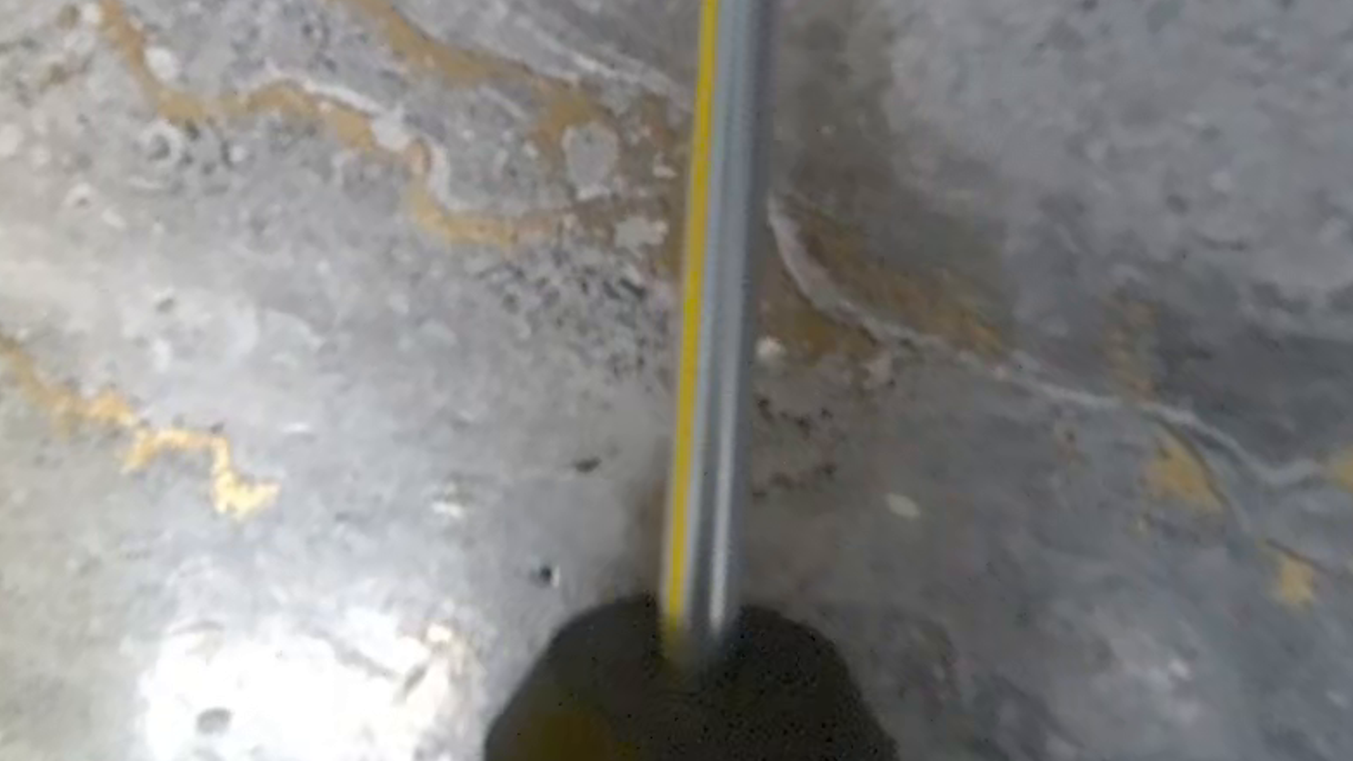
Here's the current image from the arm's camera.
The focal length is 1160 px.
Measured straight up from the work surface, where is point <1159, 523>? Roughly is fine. 0 millimetres.
